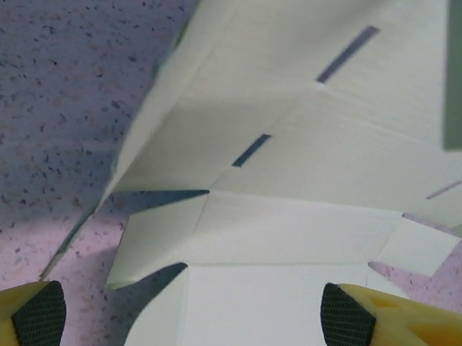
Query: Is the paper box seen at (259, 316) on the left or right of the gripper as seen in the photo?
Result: Right
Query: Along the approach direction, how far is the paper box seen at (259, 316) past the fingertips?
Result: Approx. 6.8 cm
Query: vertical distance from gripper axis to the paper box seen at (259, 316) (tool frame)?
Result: Down: 8.6 cm
